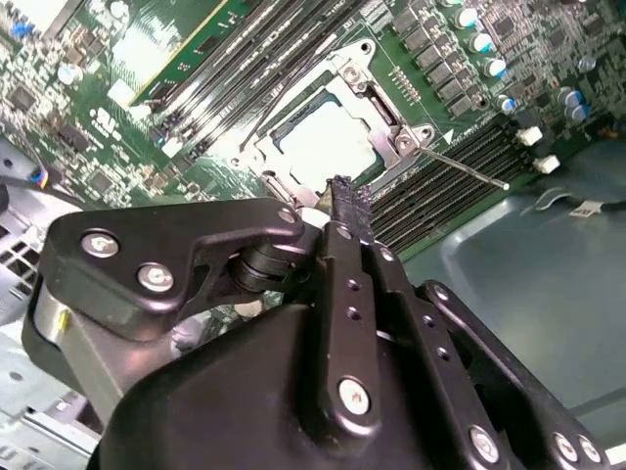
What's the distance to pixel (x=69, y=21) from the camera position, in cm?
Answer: Roughly 19.5 cm.
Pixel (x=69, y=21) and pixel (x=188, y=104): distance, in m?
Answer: Estimated: 0.070 m.
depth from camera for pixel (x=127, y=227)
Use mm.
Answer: Roughly 78 mm from the viewpoint.
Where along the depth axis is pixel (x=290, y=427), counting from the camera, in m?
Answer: I'd estimate 0.061 m.
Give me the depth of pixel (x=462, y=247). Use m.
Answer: Estimated at 0.234 m.
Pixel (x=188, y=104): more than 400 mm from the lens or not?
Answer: nope
